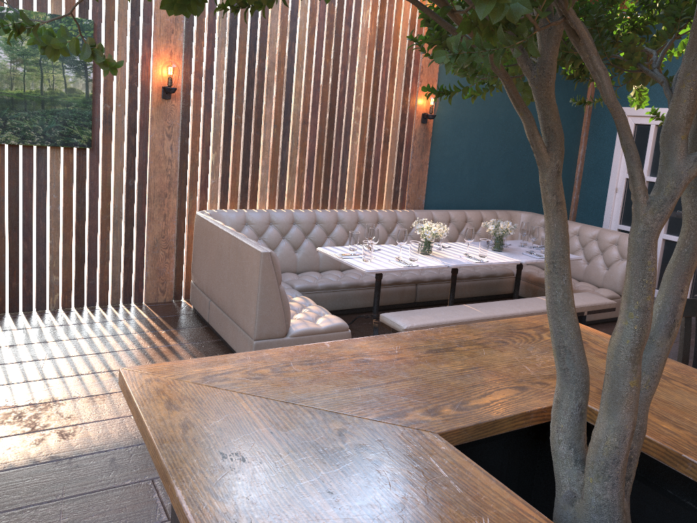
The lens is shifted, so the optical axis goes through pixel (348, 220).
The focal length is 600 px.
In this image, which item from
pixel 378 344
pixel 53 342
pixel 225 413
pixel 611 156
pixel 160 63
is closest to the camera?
pixel 225 413

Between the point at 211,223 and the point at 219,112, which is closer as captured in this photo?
the point at 211,223

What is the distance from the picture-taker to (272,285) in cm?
398

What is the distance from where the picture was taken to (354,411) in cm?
155

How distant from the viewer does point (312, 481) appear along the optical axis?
4.03 ft

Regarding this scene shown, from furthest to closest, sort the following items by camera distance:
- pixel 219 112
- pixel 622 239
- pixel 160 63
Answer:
pixel 622 239 > pixel 219 112 > pixel 160 63

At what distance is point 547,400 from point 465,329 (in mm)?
585

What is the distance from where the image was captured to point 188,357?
425 cm

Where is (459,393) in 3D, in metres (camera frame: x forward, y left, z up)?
(1.71, -0.31, -0.49)

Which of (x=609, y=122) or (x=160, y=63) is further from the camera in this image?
(x=609, y=122)

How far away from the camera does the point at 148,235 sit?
17.2ft

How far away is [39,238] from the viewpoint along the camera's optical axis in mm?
4820

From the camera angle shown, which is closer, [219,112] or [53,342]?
[53,342]

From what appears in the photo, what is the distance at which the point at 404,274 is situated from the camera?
5.95 m

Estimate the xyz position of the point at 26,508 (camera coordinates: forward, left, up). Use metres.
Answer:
(2.56, 1.37, -1.22)

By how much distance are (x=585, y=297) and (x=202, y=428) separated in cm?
459

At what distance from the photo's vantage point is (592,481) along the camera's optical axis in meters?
1.31

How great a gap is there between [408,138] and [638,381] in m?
5.36

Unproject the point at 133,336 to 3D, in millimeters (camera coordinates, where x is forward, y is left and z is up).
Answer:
(4545, 1626, -874)

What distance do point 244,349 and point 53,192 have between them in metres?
2.09

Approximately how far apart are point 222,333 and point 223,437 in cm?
323

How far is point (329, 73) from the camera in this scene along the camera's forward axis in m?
5.84

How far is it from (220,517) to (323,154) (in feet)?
16.5
